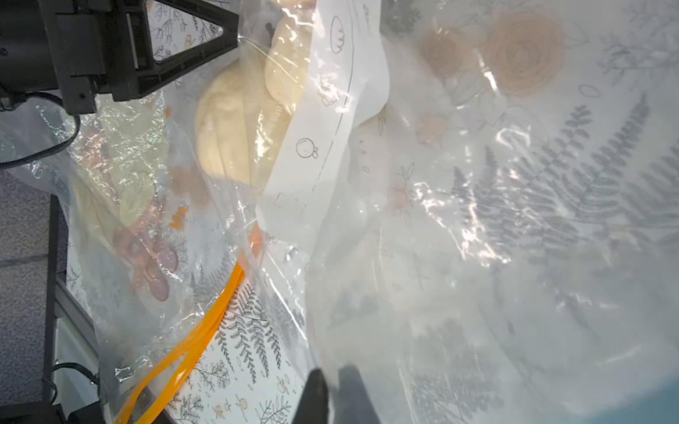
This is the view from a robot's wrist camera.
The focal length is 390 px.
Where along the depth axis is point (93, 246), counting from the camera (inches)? Depth: 20.3 inches.
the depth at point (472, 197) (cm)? Its depth is about 21.3 centimetres.
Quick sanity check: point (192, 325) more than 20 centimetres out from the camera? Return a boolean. true
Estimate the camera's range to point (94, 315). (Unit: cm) 55.1 centimetres.
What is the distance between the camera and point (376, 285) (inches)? Approximately 10.1 inches.
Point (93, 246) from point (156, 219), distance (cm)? Close to 16.1 centimetres.
